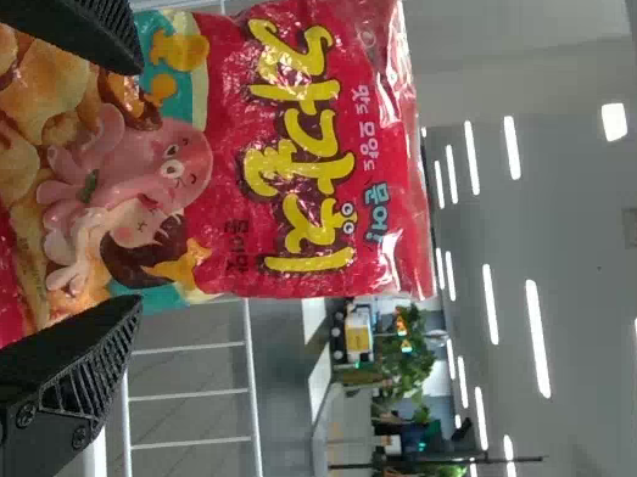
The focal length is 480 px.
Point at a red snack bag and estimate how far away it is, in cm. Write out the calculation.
Position in the image: (249, 169)
Opposite edges: (170, 11), (204, 300)
Size in pixels = √((204 - 170)² + (300 - 11)²) = 291 px
True size ≈ 13.8 cm
Distance = focal length · true size / size in pixels = 480 · 13.8 / 291 = 22.8 cm
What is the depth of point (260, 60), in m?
0.219
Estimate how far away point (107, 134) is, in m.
0.205
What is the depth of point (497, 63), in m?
1.325
